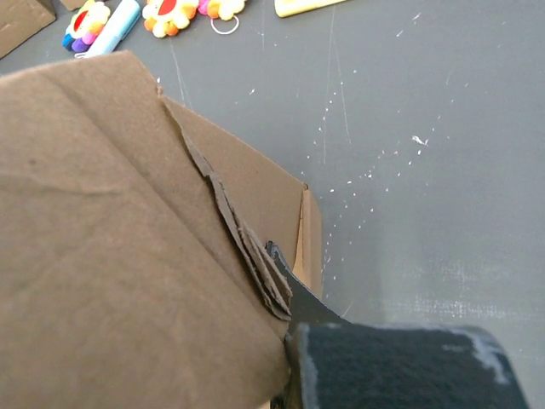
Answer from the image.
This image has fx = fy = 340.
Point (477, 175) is 0.0 cm above the table.
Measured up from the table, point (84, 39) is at 1.8 cm.
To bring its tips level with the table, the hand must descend 13.2 cm.
